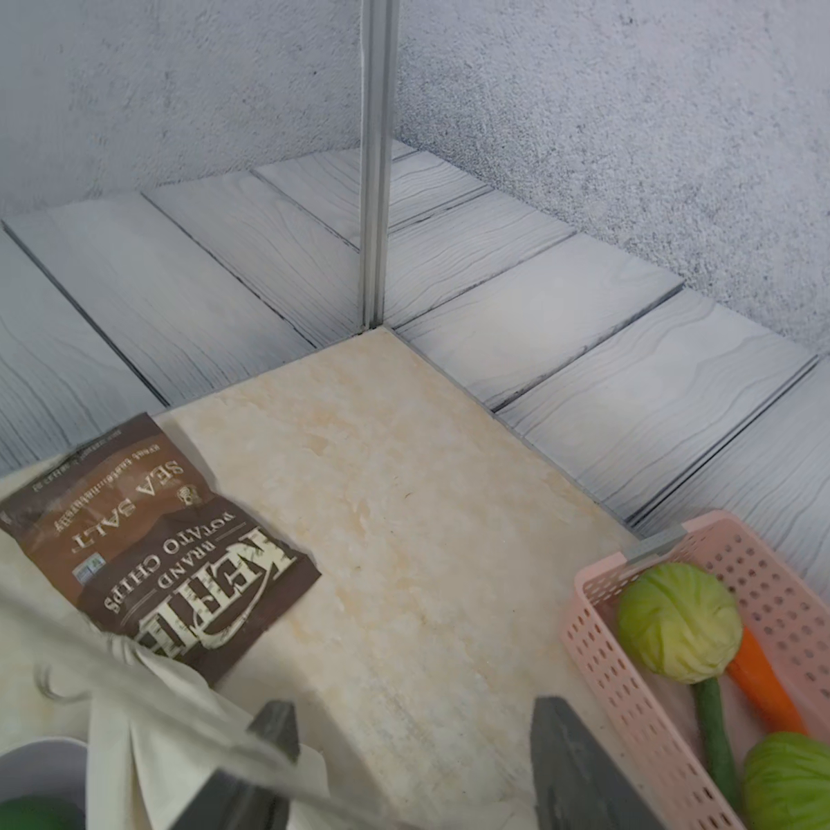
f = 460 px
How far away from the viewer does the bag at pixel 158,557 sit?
408 mm
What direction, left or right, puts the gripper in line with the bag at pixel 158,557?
left
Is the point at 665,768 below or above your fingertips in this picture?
below
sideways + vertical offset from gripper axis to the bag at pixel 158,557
left by 226 mm, then down by 178 mm
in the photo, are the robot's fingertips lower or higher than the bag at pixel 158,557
lower
